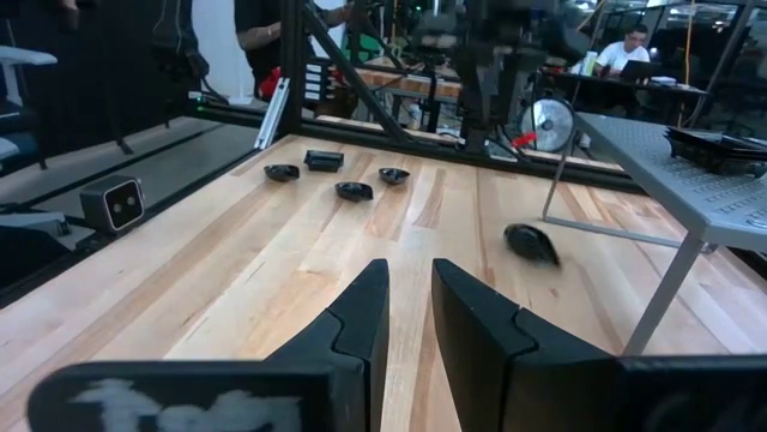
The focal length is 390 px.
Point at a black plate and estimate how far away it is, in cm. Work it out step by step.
Pixel: (352, 191)
Opposite edges: (337, 192), (372, 192)
Apparent size = 372 - 337 = 35 px
Physical size ≈ 4.8 cm
Depth = focal length · physical size / apparent size = 390 · 4.8 / 35 = 53.5 cm
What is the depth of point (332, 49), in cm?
68.9
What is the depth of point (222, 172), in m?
0.58
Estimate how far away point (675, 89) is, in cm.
323.5
